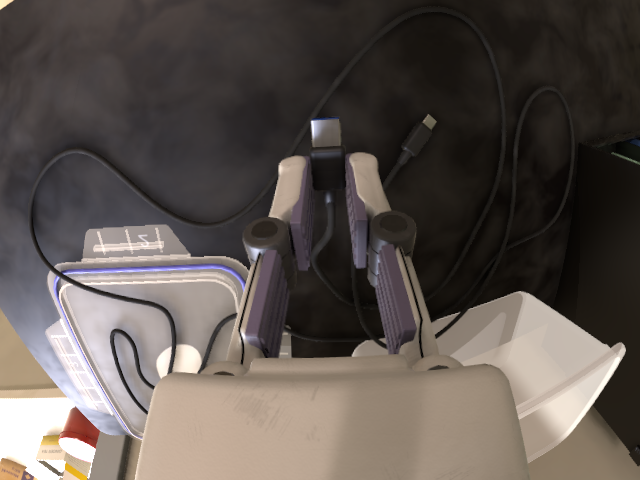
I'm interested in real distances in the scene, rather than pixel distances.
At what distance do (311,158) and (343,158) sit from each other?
0.044 feet

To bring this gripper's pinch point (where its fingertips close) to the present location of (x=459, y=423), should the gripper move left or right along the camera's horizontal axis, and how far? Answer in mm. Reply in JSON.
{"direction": "right", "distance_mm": 19}

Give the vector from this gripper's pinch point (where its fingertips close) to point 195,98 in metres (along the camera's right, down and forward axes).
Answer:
(-0.075, -0.063, 0.033)

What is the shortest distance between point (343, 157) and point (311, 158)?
13 mm

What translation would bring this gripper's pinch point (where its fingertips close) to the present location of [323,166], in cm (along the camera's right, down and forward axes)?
(-0.3, -1.3, 0.2)

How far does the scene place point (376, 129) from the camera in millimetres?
197

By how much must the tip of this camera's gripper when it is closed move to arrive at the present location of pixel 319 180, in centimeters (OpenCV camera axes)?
(-0.4, -0.8, 0.6)

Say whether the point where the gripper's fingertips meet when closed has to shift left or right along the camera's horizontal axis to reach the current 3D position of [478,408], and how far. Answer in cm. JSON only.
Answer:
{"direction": "right", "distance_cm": 2.3}

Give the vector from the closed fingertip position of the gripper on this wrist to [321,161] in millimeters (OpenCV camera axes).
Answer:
(-3, -15, 0)

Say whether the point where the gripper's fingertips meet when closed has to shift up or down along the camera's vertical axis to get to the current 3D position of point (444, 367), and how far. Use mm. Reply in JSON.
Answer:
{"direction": "down", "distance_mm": 45}

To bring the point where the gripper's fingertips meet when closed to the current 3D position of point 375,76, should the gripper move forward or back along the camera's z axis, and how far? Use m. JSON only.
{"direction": "forward", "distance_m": 0.046}

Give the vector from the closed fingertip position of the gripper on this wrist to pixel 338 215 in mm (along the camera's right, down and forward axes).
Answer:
(8, 1, 83)

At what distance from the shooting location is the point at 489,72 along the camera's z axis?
19.1 cm

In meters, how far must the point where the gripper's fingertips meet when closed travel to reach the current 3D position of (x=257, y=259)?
0.05

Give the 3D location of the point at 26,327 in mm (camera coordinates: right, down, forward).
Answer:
(-264, 79, 207)

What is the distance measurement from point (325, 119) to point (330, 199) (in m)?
0.04

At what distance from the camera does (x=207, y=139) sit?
0.18 m

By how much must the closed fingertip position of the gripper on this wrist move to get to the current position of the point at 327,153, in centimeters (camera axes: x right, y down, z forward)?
(-0.1, -1.8, -0.2)

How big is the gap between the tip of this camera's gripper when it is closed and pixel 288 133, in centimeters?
7.4

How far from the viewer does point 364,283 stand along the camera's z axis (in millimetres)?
248
